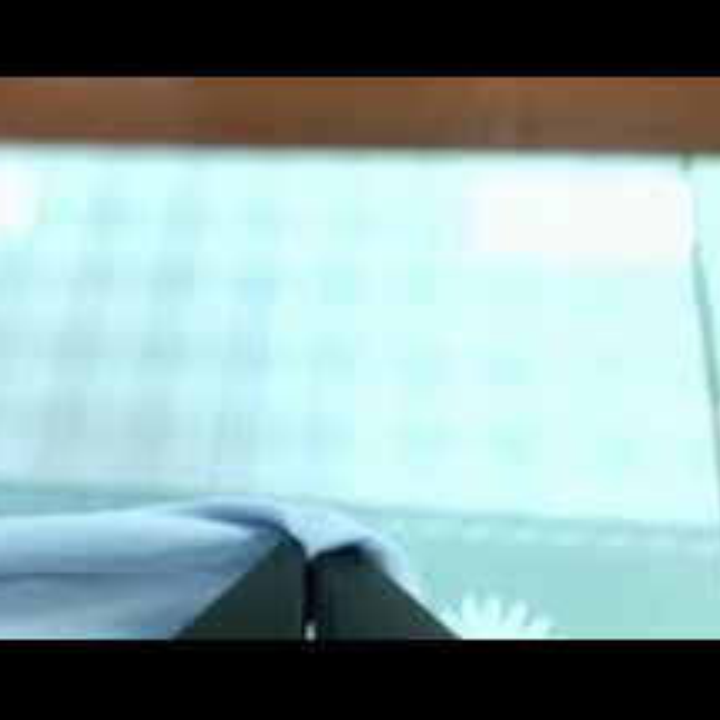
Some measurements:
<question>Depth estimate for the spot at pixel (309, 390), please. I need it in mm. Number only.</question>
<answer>688</answer>
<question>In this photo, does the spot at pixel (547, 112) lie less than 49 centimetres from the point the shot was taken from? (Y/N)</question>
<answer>N</answer>
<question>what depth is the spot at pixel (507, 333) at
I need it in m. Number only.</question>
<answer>0.710</answer>
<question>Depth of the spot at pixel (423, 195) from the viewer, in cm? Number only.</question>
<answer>77.5</answer>
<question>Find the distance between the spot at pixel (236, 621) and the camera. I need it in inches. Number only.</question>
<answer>5.3</answer>
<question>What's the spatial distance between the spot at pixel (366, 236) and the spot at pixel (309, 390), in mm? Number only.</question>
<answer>170</answer>
